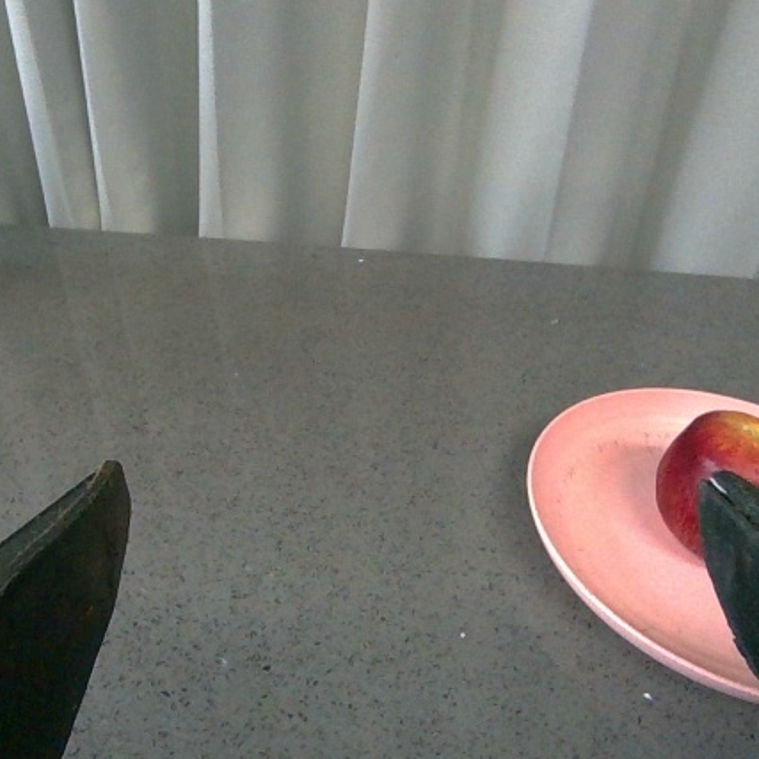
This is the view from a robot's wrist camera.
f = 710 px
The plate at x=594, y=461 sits thirty-nine centimetres from the gripper's fingertips.
